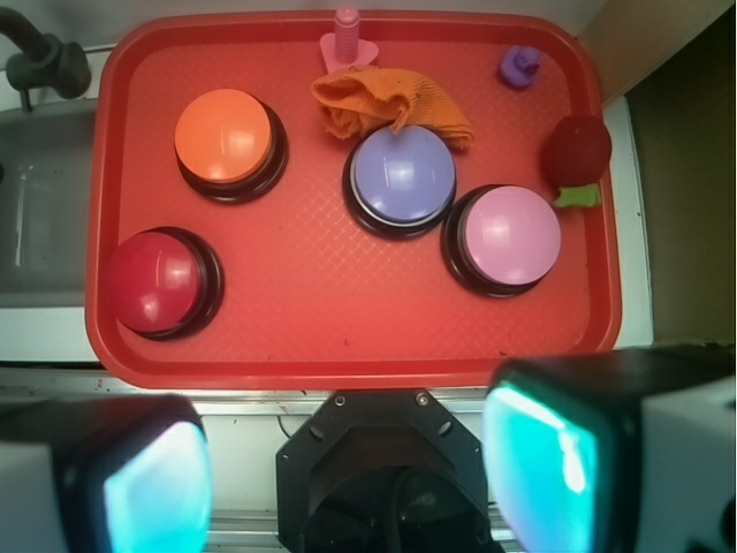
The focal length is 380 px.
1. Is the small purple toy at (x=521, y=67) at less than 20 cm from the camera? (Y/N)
N.
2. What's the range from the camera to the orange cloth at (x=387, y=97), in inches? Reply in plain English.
In camera coordinates, the orange cloth at (x=387, y=97) has a depth of 9.4 in.
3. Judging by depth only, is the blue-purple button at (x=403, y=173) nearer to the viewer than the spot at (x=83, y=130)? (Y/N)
Y.
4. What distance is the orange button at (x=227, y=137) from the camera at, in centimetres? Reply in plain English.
The z-distance from the camera to the orange button at (x=227, y=137) is 27.1 cm.
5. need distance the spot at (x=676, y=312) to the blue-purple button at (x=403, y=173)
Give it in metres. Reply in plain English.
As the crow flies, the spot at (x=676, y=312) to the blue-purple button at (x=403, y=173) is 0.246 m.
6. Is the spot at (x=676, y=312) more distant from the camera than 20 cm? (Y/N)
Y.
